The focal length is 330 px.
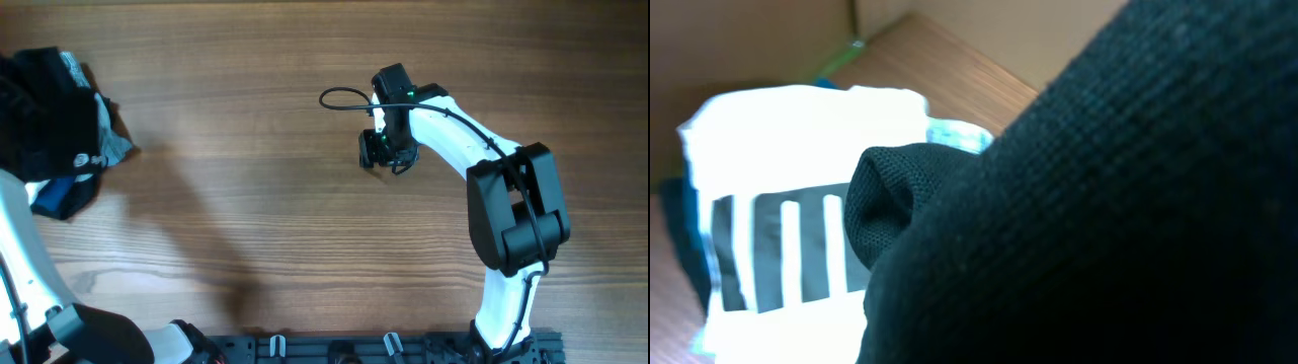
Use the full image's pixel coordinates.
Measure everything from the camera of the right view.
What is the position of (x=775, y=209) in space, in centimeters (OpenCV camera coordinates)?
(-19.4, 2.6, 31.6)

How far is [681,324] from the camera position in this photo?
0.295 meters

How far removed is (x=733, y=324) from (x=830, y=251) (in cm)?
9.7

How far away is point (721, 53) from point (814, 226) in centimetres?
19.8

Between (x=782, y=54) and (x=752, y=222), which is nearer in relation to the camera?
(x=752, y=222)

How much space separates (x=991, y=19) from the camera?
0.476 metres

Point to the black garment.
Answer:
(1107, 202)

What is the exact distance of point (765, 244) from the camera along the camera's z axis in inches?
12.03

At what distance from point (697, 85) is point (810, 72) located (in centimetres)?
13.9

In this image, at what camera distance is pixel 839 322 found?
0.299 meters

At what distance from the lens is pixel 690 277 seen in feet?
1.016

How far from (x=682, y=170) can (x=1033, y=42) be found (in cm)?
45.3

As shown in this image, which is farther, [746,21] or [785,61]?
[785,61]

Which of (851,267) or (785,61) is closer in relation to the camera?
(851,267)

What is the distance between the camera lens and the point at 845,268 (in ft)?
1.013

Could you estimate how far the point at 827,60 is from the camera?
1.497 feet

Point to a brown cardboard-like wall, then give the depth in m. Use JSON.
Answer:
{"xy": [751, 40], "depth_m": 0.346}

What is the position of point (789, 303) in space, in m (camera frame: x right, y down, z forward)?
(-0.168, 0.109, 0.294)

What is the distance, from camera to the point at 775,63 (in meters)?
0.387
